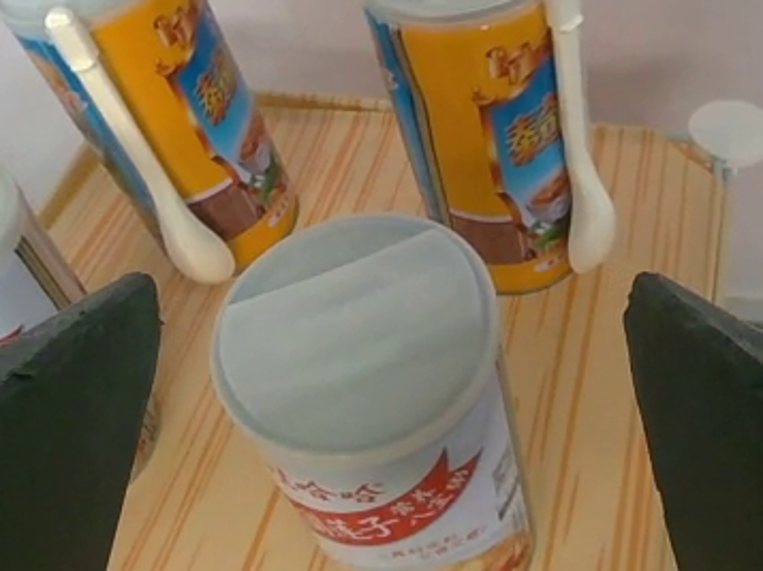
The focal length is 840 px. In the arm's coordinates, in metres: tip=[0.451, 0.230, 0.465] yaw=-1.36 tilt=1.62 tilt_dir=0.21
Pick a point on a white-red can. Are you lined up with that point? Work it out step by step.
White-red can: at (355, 353)
Spot straight below the gripper: (416, 378)
Offset right in the picture ≈ -0.013 m
Offset up in the picture ≈ 0.007 m
Picture right, in the arm's axes = (cos(yaw), sin(yaw)) = (cos(-1.36), sin(-1.36)) = (0.209, -0.978)
Picture up, in the arm's axes = (-sin(yaw), cos(yaw)) = (0.978, 0.209)
Move = offset right × picture right + offset up × picture up = -0.013 × (0.209, -0.978) + 0.007 × (0.978, 0.209) = (0.004, 0.014) m
Goal = tip + move = (0.451, 0.230) + (0.004, 0.014) = (0.455, 0.244) m
Distance to move = √(0.004² + 0.014²) = 0.015 m
Lined up (within 0.02 m)? 0.015 < 0.02, so yes
